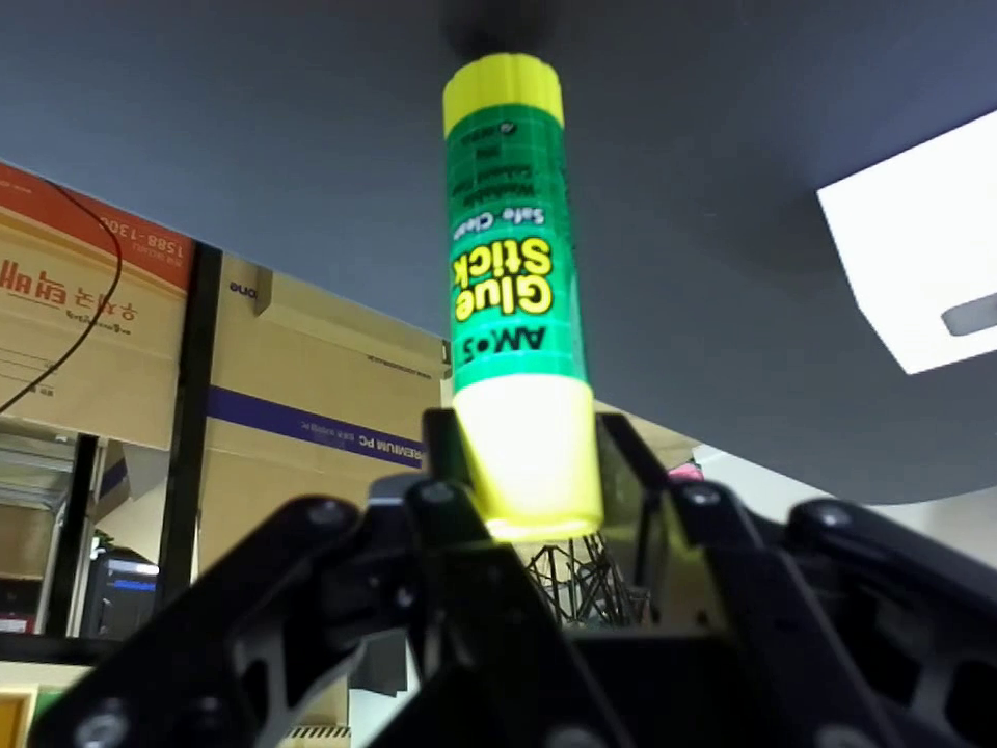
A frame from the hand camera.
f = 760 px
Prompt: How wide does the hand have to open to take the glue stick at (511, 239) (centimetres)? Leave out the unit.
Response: 2.8

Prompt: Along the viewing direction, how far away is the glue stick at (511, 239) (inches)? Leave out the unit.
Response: 6.6

